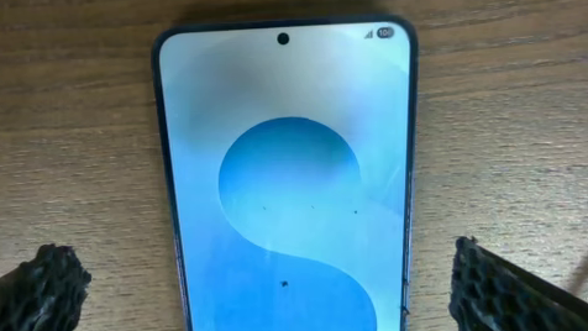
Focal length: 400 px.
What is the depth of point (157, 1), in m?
0.119
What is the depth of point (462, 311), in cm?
9.4
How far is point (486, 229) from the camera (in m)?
0.138
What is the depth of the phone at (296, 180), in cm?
12.5
